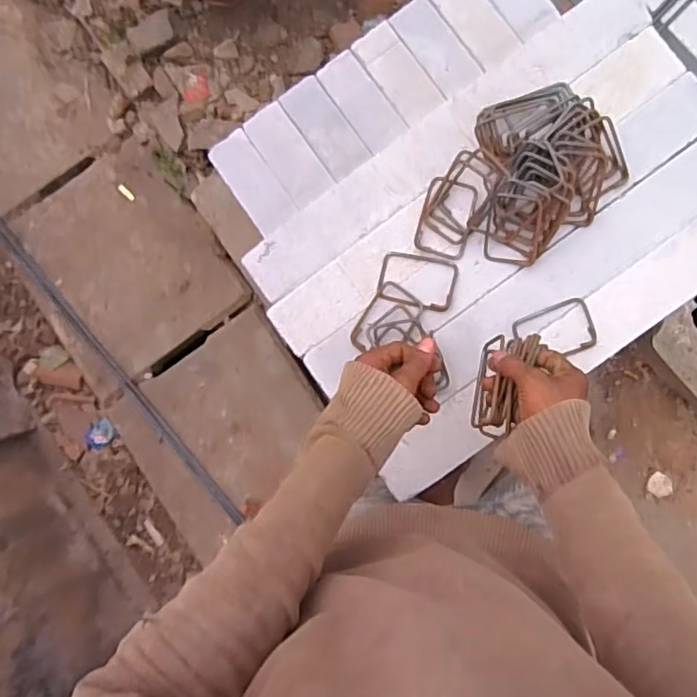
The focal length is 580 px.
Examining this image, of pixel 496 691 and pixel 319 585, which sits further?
pixel 319 585

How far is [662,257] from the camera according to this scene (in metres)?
0.653

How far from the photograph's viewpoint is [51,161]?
5.623 ft

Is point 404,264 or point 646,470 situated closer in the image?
point 404,264

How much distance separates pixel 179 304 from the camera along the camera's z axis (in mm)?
1665

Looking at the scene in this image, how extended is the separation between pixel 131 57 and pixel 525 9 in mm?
1039

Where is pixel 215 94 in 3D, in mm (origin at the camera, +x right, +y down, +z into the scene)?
(-326, -644, 1453)

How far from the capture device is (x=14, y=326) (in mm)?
1775

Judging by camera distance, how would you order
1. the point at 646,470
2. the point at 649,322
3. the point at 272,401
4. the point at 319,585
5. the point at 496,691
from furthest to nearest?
the point at 272,401 > the point at 646,470 > the point at 649,322 > the point at 319,585 > the point at 496,691

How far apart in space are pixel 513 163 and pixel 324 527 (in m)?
0.432

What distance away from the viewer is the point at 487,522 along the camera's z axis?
65.7 centimetres

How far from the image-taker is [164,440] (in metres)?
1.700

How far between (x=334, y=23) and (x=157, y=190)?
64.8 centimetres

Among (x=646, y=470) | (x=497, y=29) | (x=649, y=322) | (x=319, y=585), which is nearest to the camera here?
(x=319, y=585)

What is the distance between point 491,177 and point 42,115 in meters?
1.513

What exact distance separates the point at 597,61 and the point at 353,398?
1.666 feet

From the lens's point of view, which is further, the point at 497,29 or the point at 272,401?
the point at 272,401

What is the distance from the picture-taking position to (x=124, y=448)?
1731 millimetres

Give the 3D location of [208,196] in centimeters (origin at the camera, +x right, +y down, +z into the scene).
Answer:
(-33.5, -38.2, 145.3)

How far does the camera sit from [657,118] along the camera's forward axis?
2.070 feet

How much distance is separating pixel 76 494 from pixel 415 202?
1449 millimetres

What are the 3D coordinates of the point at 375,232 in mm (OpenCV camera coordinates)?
(36, -149, 723)

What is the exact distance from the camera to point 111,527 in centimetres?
175.4
